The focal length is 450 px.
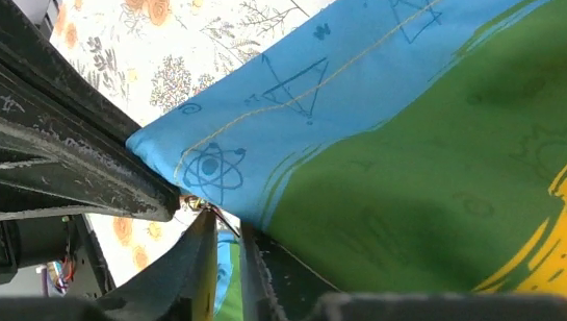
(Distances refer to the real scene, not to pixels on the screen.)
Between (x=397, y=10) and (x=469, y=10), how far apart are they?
24 mm

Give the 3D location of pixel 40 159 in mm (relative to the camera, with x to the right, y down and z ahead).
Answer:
(-68, 0, 119)

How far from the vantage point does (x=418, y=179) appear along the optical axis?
0.135 m

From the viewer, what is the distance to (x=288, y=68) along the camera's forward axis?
0.481 feet

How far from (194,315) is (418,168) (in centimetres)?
8.4

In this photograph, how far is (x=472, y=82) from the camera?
0.517ft

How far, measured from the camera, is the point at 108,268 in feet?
1.443

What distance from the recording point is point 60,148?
0.370ft

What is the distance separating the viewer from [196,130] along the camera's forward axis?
121mm

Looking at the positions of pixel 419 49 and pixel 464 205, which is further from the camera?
pixel 419 49

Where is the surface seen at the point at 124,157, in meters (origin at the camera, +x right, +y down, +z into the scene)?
(-0.045, -0.001, 0.122)

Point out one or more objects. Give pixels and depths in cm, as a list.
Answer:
- blue-green hem (385, 9): 15.9 cm

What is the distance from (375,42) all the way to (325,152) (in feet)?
0.170

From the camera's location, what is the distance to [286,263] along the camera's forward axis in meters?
0.097

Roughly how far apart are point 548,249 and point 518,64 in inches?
2.34

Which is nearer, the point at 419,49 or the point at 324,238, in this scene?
the point at 324,238

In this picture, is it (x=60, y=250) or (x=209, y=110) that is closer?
(x=209, y=110)

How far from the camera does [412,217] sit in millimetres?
132
